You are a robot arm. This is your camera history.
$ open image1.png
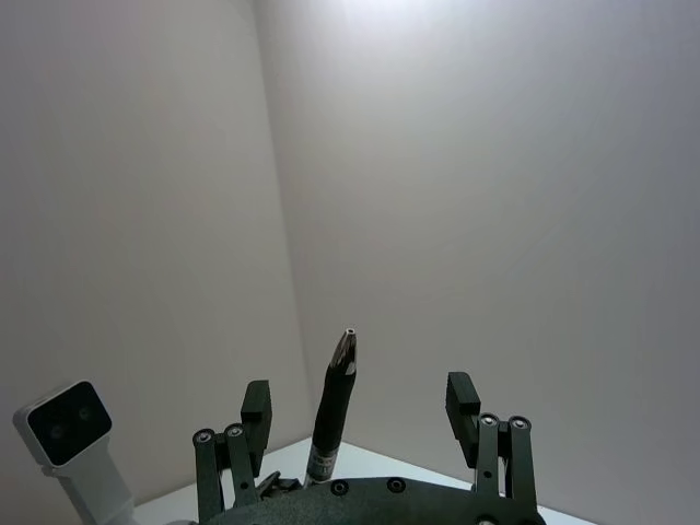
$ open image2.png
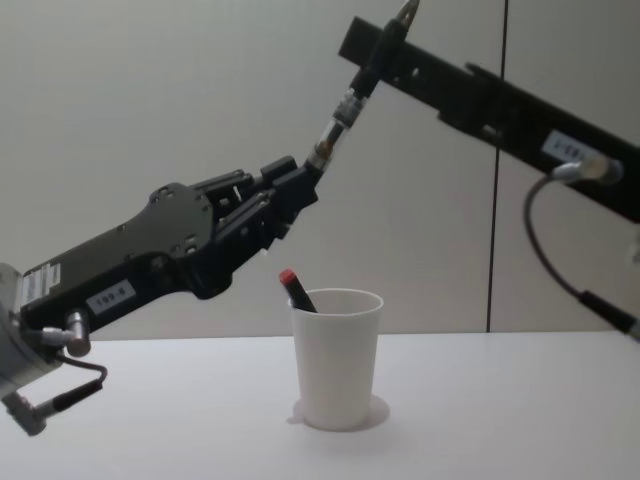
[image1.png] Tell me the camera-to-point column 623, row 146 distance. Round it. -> Approx. 47 centimeters.
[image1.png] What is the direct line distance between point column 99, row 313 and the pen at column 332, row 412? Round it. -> Approx. 68 centimeters.
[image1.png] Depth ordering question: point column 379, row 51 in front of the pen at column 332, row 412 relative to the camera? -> No.
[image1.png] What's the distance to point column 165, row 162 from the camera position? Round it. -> Approx. 78 centimeters.
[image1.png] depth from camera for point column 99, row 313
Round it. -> Approx. 71 centimeters.
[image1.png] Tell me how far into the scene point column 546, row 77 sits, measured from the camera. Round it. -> Approx. 51 centimeters.
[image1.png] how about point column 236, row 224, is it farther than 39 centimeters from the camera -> Yes.
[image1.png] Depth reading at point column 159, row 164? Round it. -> Approx. 77 centimeters.
